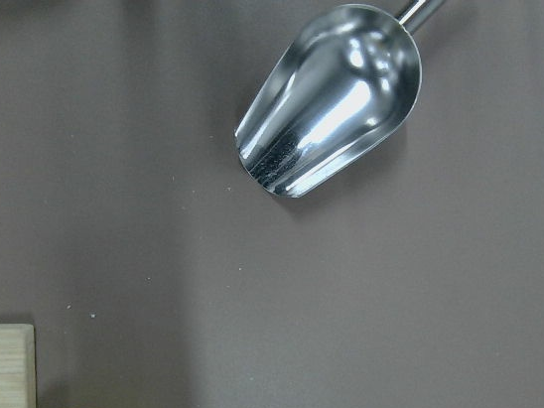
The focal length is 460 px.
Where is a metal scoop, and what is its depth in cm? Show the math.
Location: (333, 94)
Endpoints: (293, 43), (396, 129)
Apparent size = √((396 − 293)² + (129 − 43)²) = 134 px
Actual size ≈ 9.7 cm
Depth = focal length × actual size ÷ apparent size = 460 × 9.7 ÷ 134 = 33.3 cm
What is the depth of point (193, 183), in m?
0.357
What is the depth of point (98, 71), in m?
0.352
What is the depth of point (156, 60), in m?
0.354
